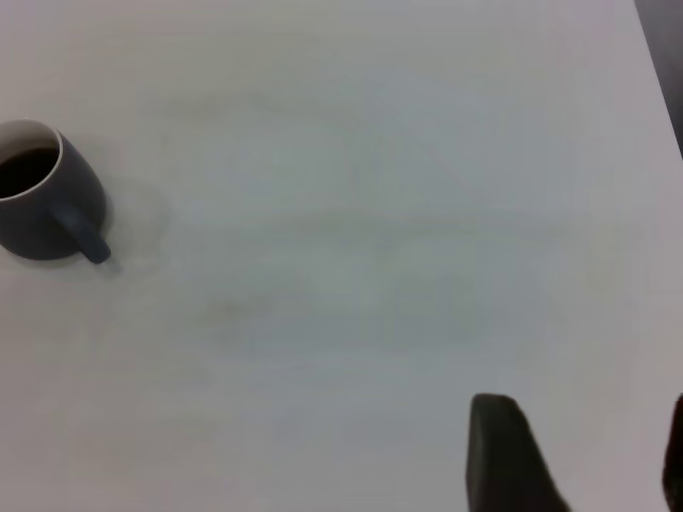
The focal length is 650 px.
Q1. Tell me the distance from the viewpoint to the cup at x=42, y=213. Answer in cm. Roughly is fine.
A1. roughly 48cm

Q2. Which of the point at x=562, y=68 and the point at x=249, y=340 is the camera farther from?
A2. the point at x=562, y=68

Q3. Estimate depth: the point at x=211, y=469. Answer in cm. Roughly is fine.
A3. roughly 46cm

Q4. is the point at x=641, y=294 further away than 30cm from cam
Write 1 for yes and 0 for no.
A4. 1

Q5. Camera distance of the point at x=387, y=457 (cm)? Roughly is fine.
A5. roughly 46cm

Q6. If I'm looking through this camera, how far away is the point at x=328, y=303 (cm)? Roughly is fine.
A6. roughly 52cm

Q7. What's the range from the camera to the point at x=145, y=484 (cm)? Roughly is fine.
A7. roughly 45cm

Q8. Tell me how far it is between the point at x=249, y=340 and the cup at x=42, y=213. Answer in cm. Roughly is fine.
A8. roughly 18cm

